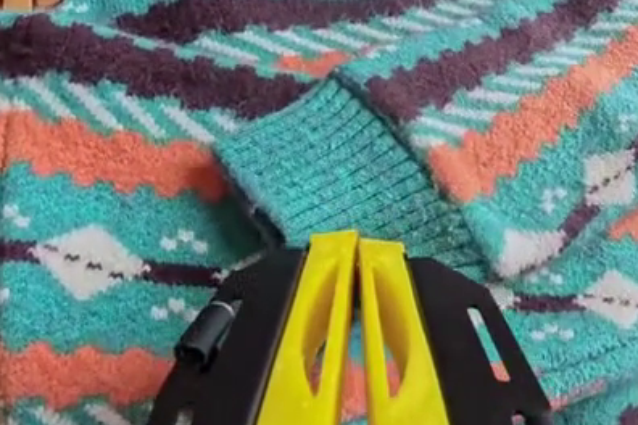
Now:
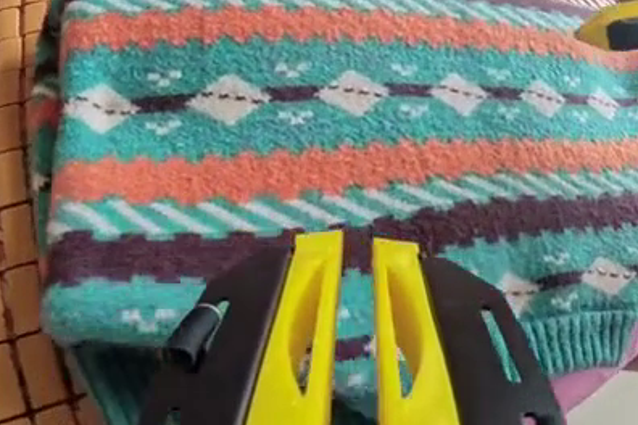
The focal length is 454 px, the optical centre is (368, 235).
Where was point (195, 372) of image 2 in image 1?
on the gripper
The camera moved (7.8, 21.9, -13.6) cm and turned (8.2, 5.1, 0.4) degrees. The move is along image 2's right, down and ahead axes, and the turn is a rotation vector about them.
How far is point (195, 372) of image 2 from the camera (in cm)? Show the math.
In image 1: it moves with the camera, so can't triangulate
Depth: about 8.0 cm
